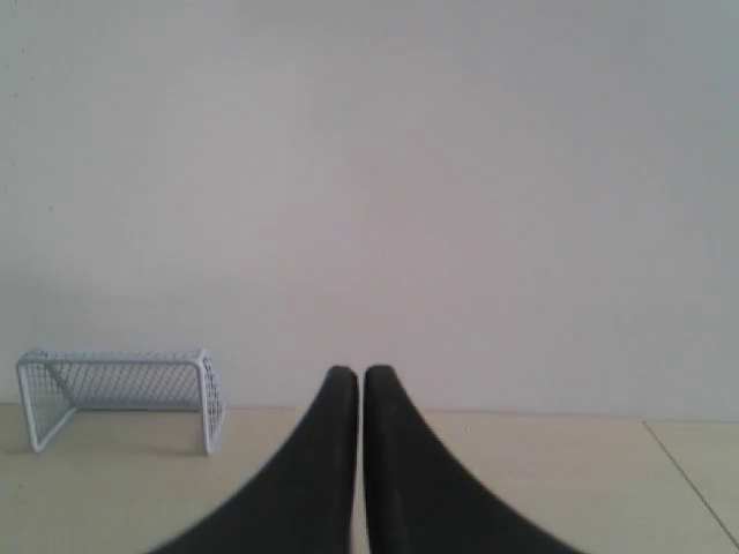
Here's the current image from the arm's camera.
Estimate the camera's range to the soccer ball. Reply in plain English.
I don't see any soccer ball in this image.
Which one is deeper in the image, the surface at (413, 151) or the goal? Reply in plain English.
Checking the goal against the surface at (413, 151), the farther from the camera turns out to be the goal.
